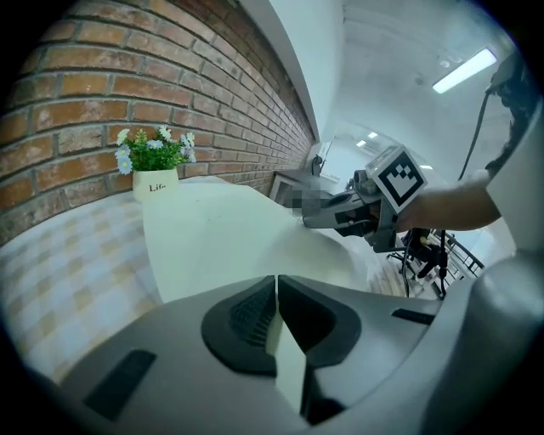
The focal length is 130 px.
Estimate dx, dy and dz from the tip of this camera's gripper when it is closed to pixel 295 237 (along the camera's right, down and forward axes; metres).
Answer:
(0.026, -0.019, 0.086)

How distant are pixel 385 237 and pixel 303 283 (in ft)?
0.562

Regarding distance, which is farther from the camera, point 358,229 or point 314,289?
point 358,229

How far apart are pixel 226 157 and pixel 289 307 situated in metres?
0.629

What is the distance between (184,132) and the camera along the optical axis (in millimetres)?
323

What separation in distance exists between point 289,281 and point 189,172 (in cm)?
50.0

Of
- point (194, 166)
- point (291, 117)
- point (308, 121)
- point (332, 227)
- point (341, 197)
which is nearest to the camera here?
point (332, 227)

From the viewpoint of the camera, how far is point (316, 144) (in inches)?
97.58

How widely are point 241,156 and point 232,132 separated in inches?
6.21

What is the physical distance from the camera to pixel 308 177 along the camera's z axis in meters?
1.511

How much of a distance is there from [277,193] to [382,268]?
6.758 ft

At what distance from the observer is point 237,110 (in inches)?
18.26

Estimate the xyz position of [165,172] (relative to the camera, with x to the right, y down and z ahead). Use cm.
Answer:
(-25.8, -10.4, 24.6)

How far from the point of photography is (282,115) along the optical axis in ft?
2.728

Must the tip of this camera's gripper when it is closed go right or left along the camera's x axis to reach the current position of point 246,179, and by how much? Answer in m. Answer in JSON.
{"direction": "left", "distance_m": 0.181}

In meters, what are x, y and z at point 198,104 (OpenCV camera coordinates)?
(-0.245, -0.363, 0.308)

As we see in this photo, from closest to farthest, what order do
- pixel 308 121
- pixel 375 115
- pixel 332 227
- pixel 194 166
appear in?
pixel 332 227
pixel 194 166
pixel 308 121
pixel 375 115

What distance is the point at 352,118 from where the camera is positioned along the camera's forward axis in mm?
2017

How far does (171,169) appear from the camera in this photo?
0.259m

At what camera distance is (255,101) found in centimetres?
52.4

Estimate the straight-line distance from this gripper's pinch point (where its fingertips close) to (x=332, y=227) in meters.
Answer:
0.125

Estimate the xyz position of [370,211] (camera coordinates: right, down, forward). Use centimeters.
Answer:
(14.2, -0.5, 16.3)

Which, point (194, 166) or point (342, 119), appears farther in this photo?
point (342, 119)

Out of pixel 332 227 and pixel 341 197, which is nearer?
pixel 332 227

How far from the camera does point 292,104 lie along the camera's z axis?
87.8 cm

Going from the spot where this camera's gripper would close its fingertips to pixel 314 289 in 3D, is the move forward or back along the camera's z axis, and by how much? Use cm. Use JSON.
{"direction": "back", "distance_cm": 2.9}

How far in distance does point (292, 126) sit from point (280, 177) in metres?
0.538
